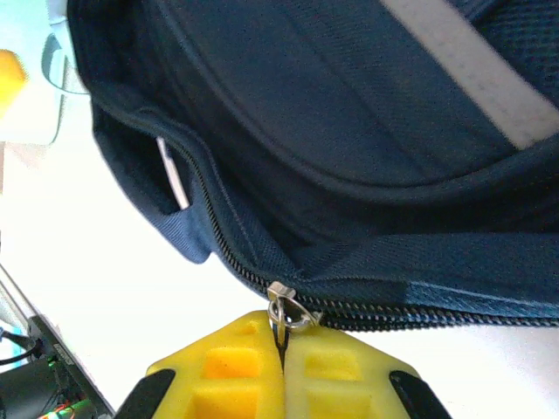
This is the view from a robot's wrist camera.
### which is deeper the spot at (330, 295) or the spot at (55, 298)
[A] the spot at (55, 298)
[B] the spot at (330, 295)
A

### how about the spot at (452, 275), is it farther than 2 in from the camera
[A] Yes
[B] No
A

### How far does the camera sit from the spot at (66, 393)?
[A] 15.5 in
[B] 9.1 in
A

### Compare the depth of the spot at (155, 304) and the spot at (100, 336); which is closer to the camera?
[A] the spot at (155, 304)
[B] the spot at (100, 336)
A

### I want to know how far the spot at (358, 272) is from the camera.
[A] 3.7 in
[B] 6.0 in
A

